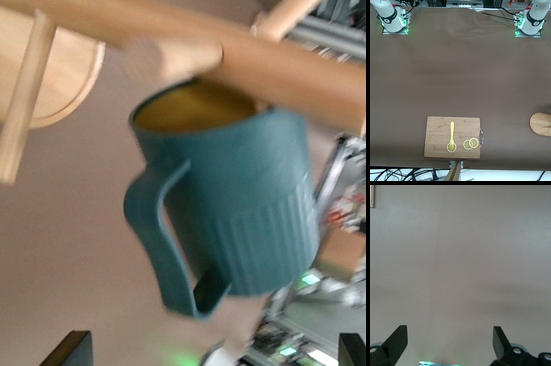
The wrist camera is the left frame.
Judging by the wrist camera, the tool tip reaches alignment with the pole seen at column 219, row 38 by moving up.
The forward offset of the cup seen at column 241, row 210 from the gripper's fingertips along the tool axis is 0.016 metres.
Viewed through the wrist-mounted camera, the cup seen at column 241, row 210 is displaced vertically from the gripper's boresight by 0.049 metres up.
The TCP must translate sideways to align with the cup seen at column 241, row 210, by 0.009 metres to the right.
